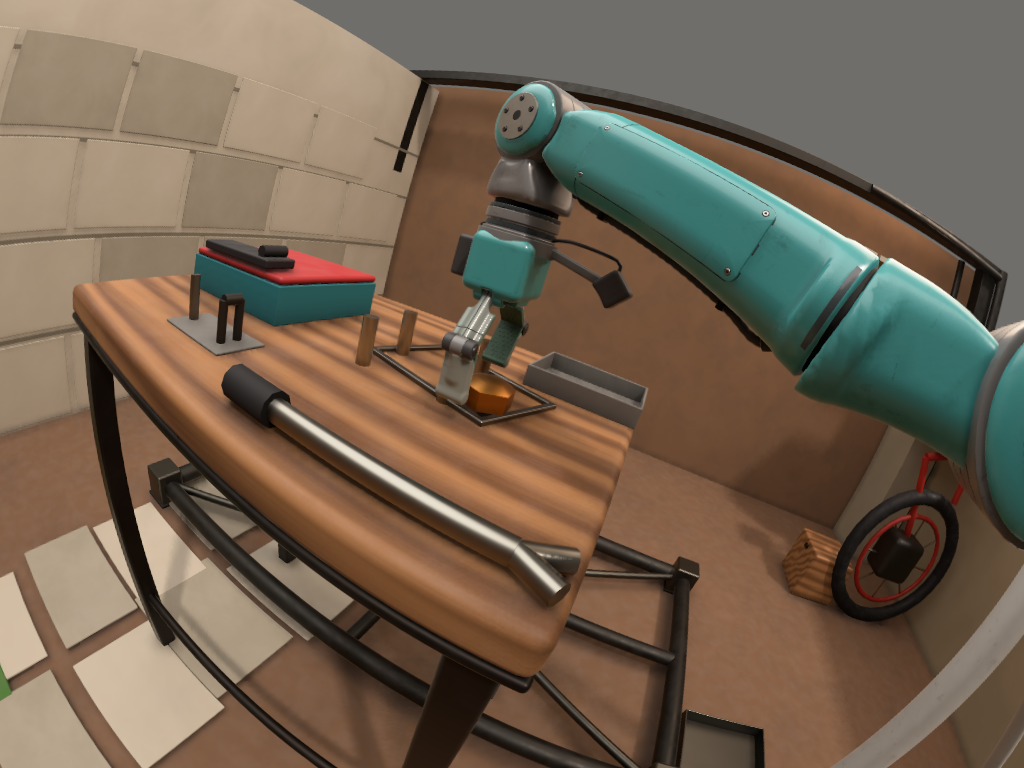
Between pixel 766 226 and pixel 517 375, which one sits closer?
pixel 766 226

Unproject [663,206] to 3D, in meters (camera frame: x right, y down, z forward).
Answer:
(0.088, -0.103, 0.224)

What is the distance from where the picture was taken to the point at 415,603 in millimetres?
190

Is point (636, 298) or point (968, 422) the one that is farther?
point (636, 298)

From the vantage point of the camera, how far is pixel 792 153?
1.594 m

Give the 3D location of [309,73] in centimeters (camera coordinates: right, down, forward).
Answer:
(-97.1, -148.8, 151.4)

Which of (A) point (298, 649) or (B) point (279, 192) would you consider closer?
(A) point (298, 649)

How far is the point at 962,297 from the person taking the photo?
1.519 meters

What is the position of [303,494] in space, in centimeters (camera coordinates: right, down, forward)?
(-11.5, 6.1, 21.2)

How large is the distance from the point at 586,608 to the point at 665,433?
4.790ft

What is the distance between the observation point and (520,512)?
10.24 inches

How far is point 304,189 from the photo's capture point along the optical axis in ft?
6.107

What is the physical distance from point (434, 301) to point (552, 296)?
80.8 centimetres

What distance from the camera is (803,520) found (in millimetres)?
2139

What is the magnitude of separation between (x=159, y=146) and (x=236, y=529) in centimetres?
143.4

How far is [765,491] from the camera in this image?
224.4 cm

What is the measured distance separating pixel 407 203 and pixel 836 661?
342.7 cm

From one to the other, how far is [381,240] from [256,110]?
4.252ft

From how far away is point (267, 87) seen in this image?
1.359 metres

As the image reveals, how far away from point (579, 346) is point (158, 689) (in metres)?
2.443

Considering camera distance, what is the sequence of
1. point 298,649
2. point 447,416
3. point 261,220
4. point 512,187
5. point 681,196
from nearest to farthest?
point 681,196 < point 512,187 < point 447,416 < point 298,649 < point 261,220

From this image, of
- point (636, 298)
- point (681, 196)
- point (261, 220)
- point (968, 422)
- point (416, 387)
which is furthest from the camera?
point (636, 298)

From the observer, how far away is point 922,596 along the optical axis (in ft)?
3.713
